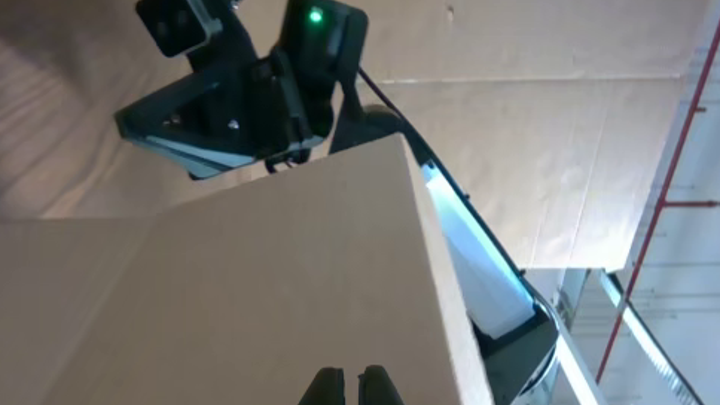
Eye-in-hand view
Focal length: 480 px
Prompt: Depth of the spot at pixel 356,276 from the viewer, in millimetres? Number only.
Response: 146

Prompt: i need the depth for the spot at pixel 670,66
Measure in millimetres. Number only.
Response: 822

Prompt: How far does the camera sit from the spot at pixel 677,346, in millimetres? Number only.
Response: 3708

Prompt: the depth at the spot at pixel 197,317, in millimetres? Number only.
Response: 155

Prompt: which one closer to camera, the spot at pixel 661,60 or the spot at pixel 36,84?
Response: spot at pixel 36,84

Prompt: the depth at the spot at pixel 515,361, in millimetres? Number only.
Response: 442

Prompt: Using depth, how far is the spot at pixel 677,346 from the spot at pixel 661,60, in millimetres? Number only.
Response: 3736

